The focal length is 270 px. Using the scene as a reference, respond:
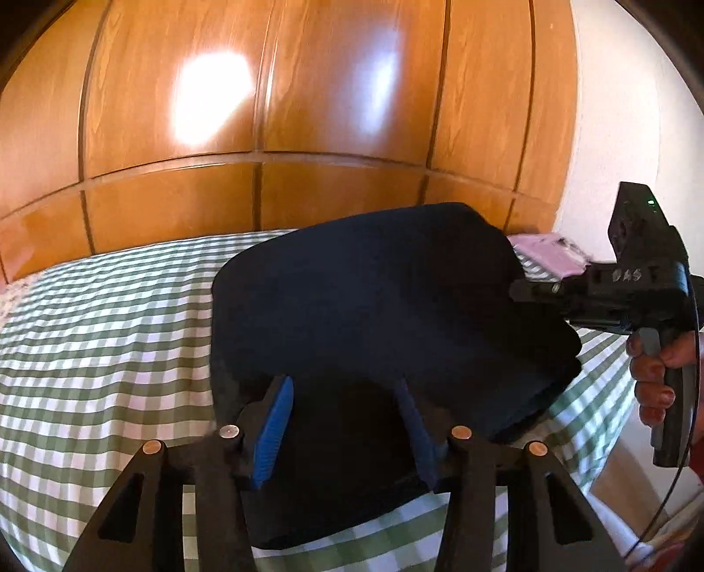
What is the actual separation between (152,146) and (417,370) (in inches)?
22.13

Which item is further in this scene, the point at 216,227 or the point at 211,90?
the point at 216,227

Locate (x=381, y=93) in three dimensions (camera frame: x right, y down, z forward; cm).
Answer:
(7.0, -44.8, 44.7)

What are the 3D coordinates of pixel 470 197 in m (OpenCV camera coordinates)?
(0.352, -0.307, 0.685)

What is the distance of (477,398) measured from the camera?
135 millimetres

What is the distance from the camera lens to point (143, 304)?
268 millimetres

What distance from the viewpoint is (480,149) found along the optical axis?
1.992 feet

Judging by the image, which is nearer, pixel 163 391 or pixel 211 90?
pixel 163 391

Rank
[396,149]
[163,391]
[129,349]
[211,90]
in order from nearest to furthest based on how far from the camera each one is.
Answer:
[163,391]
[129,349]
[211,90]
[396,149]

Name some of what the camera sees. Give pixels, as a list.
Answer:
- bed (101, 334)
- pants (378, 308)

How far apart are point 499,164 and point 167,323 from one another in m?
0.891

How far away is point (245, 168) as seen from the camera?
1.477 ft

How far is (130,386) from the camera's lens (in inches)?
6.53

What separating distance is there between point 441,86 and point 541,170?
55.7cm

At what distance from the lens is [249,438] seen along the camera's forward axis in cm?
7.3

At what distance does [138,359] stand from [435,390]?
0.246 metres

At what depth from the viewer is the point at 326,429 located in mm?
122

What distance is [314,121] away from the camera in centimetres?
44.4
